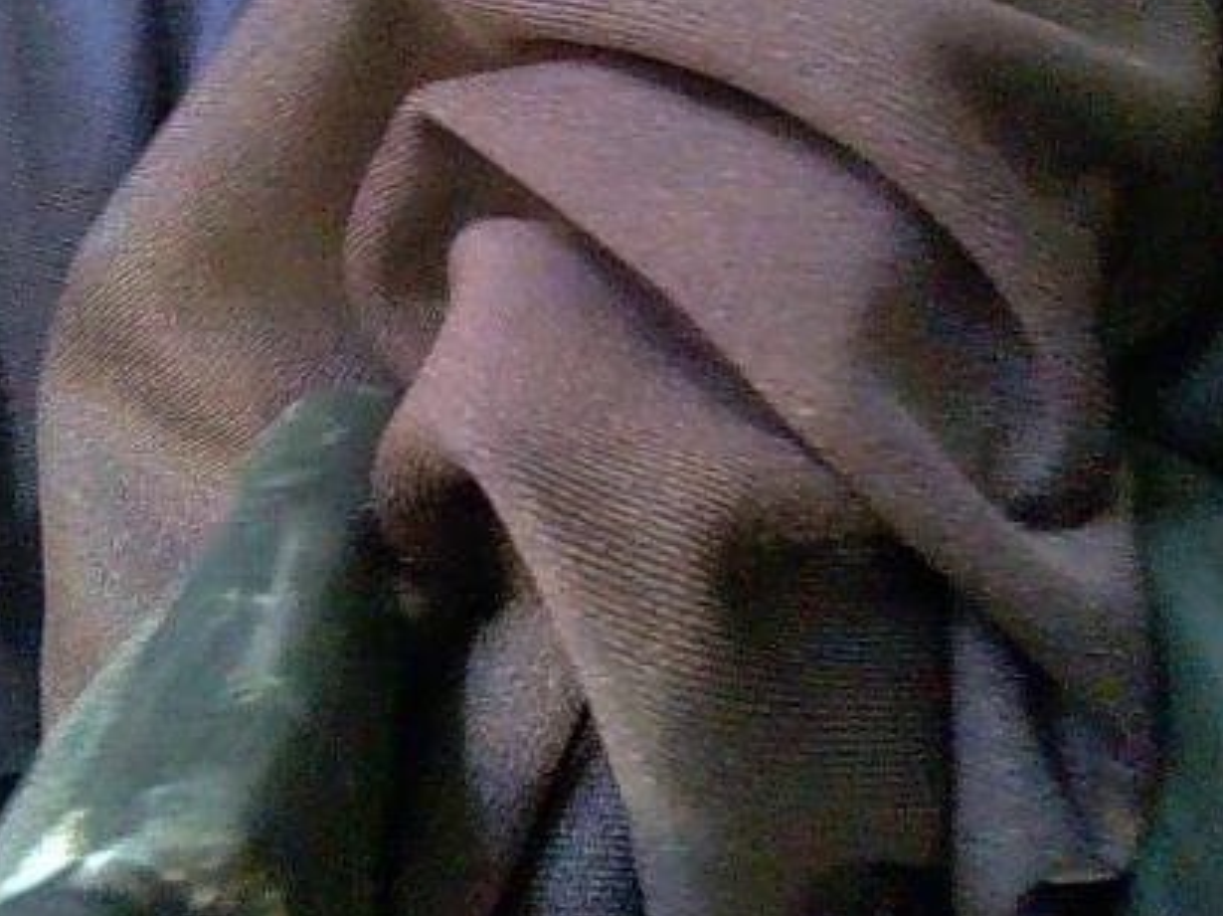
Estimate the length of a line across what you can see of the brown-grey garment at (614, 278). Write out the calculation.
Real size ≈ 7.4 cm
Opposite edges: (199, 84), (1129, 518)
Apparent size = √((1129 - 199)² + (518 - 84)²) = 1026 px
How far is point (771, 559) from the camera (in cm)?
7.0
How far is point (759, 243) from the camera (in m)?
0.07
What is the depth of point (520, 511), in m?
0.07
